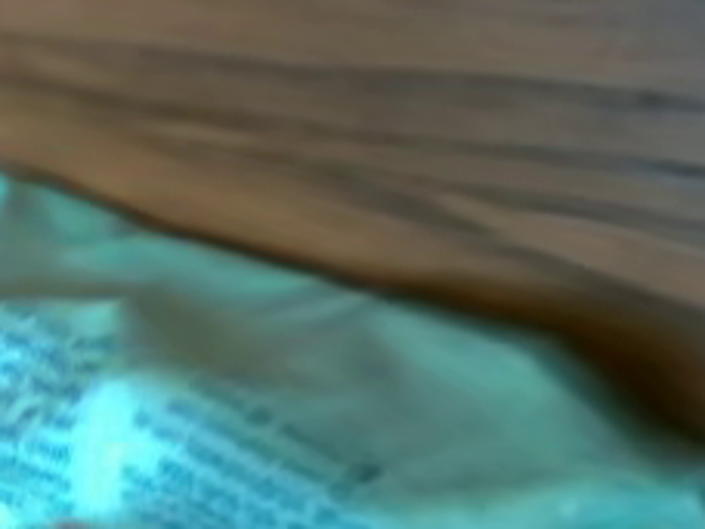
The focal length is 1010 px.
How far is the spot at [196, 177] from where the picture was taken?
103 mm
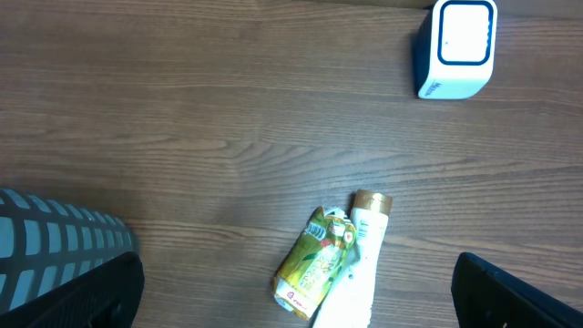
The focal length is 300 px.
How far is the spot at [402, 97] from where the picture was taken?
459 mm
